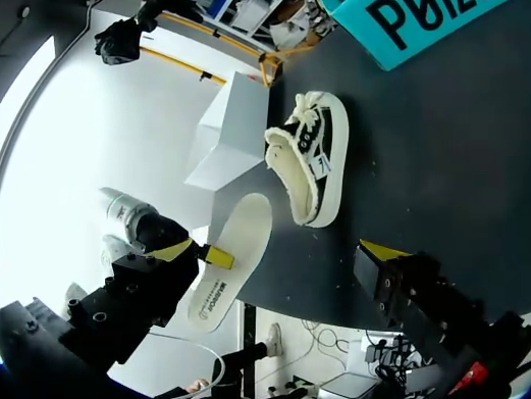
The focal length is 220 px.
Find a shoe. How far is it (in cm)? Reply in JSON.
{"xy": [307, 149], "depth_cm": 32.7}
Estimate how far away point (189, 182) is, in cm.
78.0
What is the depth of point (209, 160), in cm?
61.1
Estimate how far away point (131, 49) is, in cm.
106.2
